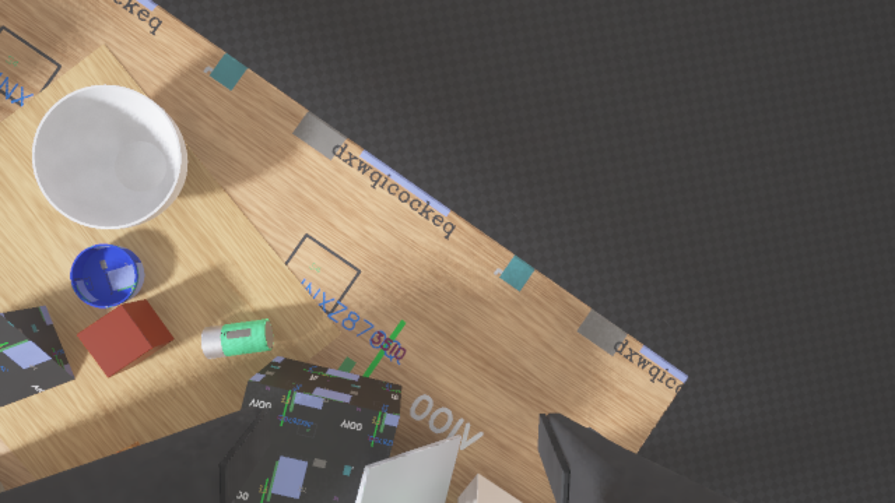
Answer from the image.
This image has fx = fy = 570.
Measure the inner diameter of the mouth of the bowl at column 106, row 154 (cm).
approximately 10 centimetres
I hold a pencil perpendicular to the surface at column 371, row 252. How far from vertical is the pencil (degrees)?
approximately 0°
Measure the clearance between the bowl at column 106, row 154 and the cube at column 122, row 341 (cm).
approximately 6 centimetres
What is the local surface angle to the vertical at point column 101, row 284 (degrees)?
approximately 90°
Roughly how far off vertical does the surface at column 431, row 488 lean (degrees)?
approximately 33°
